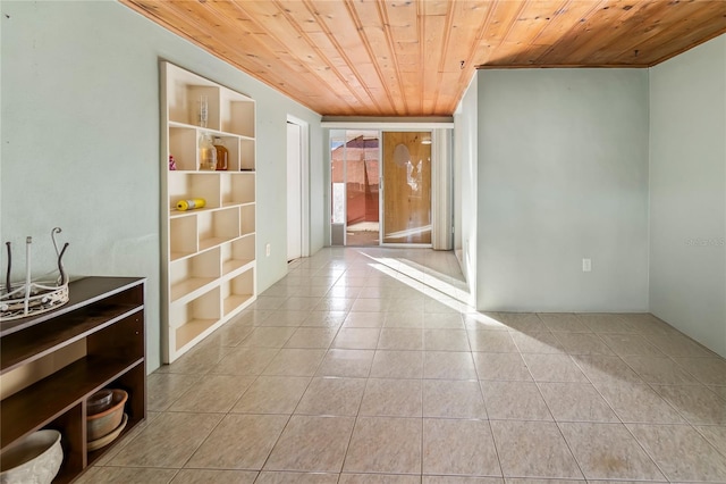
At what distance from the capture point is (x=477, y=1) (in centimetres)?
262

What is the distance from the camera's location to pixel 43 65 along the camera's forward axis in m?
2.08

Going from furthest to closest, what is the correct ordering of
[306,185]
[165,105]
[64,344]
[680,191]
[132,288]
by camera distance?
[306,185]
[680,191]
[165,105]
[132,288]
[64,344]

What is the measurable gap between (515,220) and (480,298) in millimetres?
775

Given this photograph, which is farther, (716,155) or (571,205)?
(571,205)

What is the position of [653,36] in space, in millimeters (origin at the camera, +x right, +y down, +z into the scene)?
(1981, -1394, 3283)

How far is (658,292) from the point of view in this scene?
163 inches

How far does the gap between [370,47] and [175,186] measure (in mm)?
1784

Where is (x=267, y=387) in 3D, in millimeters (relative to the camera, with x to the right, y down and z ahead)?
(-562, 855, 2828)

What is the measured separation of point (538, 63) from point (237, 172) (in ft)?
8.86

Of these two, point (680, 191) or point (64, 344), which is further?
point (680, 191)

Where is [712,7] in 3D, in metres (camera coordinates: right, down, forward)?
(1.97, -1.32, 2.71)

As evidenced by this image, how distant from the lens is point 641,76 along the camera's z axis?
13.5 feet

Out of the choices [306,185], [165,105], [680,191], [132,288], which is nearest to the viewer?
[132,288]

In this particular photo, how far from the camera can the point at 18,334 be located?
192cm

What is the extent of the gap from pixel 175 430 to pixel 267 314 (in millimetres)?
2056

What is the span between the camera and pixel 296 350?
11.3 feet

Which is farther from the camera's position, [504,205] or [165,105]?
[504,205]

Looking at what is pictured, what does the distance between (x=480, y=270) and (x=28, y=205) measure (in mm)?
3488

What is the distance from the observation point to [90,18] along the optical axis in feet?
7.79

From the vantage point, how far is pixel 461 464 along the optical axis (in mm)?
2057

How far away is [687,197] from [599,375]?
5.41 ft

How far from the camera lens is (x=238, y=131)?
4.54m
